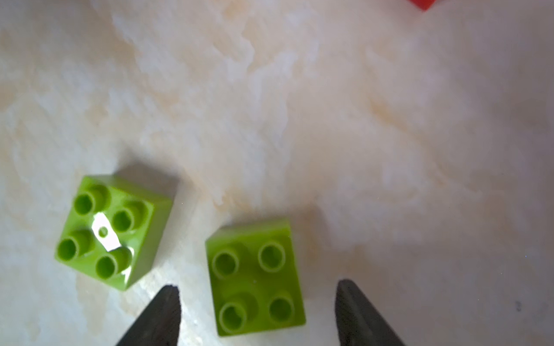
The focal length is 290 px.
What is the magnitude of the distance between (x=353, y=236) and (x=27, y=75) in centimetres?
16.6

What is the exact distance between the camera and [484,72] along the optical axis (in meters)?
0.122

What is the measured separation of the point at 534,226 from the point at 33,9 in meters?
0.238

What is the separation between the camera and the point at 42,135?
5.08 inches

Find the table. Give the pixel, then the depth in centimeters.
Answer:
[303,87], 12.5 centimeters

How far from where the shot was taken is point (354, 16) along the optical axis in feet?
0.407

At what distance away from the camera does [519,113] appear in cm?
12.2

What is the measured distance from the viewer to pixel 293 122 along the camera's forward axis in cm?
12.6

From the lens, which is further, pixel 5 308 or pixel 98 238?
pixel 5 308

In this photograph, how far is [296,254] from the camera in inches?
4.98

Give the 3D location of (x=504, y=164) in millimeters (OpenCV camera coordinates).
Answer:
(90, -4, 123)

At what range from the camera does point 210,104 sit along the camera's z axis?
12.6cm

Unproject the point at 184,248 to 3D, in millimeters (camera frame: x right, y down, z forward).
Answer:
(-40, 30, 128)

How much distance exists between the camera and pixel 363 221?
4.93 inches

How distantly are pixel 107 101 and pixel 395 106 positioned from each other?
0.128 meters

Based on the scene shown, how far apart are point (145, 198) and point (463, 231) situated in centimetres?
12.5
